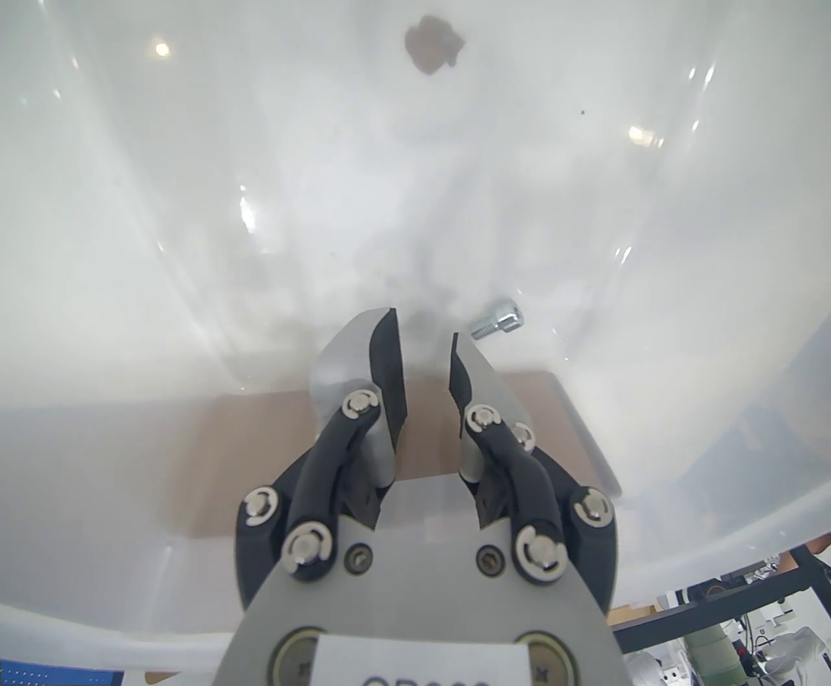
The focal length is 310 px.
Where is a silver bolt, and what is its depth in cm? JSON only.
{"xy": [496, 319], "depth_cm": 13.4}
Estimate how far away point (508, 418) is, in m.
0.10
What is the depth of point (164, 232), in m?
0.09
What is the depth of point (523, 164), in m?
0.10
